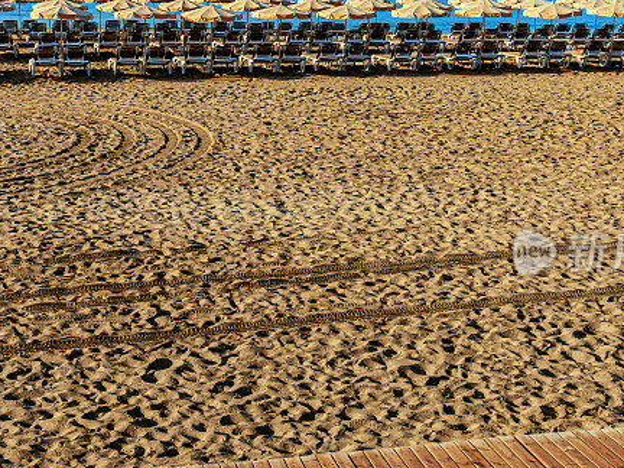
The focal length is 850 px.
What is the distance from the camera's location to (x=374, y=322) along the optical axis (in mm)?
5929

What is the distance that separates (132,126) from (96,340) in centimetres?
726

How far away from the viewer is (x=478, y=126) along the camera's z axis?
12.8 meters

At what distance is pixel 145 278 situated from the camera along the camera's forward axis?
658 centimetres

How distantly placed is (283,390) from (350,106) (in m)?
9.87

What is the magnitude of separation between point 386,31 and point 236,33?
13.1 feet

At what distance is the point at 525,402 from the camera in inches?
195

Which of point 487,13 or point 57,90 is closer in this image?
point 57,90

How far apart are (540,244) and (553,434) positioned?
11.0 feet

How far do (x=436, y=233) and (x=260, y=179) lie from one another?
2511mm

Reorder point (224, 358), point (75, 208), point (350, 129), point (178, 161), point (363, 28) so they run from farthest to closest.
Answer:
point (363, 28) > point (350, 129) > point (178, 161) > point (75, 208) > point (224, 358)

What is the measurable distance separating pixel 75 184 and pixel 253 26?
562 inches

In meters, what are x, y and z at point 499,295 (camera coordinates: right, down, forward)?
(1.40, 0.46, 6.49)

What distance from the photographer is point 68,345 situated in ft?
17.7

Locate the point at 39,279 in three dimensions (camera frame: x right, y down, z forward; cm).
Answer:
(-211, 35, 645)

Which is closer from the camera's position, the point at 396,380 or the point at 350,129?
the point at 396,380

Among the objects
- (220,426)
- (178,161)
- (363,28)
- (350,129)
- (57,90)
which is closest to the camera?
(220,426)

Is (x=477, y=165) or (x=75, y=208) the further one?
(x=477, y=165)

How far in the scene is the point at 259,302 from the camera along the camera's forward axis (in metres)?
6.20

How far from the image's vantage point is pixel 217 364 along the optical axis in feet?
17.2

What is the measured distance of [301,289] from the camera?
647 centimetres

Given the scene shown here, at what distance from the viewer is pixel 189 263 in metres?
6.93

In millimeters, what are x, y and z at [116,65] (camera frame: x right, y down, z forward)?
(-3978, -3419, 17131)
